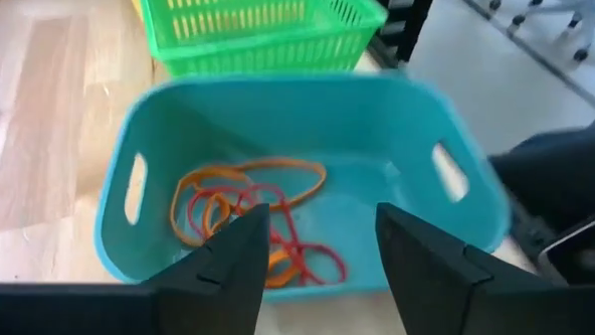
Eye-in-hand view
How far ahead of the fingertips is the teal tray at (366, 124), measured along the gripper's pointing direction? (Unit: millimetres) 82 millimetres from the fingertips.
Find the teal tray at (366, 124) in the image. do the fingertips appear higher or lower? The fingertips are lower in the image.
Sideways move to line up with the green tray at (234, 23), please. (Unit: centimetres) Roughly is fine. Probably 6 centimetres to the left.
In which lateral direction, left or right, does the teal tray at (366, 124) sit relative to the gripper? It's right for the teal tray at (366, 124).
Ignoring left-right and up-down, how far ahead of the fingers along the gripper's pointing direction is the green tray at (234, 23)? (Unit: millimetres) Roughly 208 millimetres ahead of the tips.
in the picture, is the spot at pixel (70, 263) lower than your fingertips Yes.
